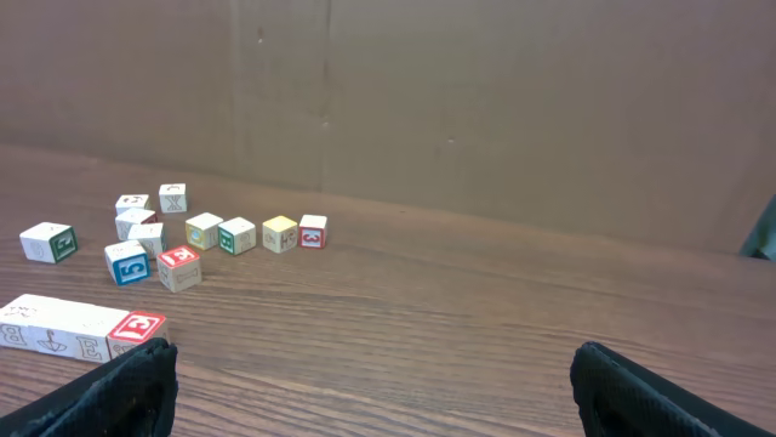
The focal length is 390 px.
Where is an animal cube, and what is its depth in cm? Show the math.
Position in the image: (50, 243)
Endpoints: (42, 222), (55, 261)
Span in the image = √((55 - 42)² + (261 - 222)²) = 41 px
Actual span ≈ 4.4 cm
Distance from the camera = focal length · actual span / span in the image = 390 · 4.4 / 41 = 41.9 cm
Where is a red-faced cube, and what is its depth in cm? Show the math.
Position in the image: (313, 222)
Endpoints: (313, 215), (313, 247)
Span in the image = 247 - 215 = 32 px
Actual span ≈ 3.9 cm
Distance from the camera = focal length · actual span / span in the image = 390 · 3.9 / 32 = 47.5 cm
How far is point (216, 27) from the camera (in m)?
0.562
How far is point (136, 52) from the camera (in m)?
0.599
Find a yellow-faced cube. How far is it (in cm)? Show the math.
Position in the image: (281, 232)
Endpoints: (280, 216), (280, 251)
Span in the image = 251 - 216 = 35 px
Actual span ≈ 4.2 cm
Distance from the camera = focal length · actual span / span in the image = 390 · 4.2 / 35 = 46.8 cm
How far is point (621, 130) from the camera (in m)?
0.537
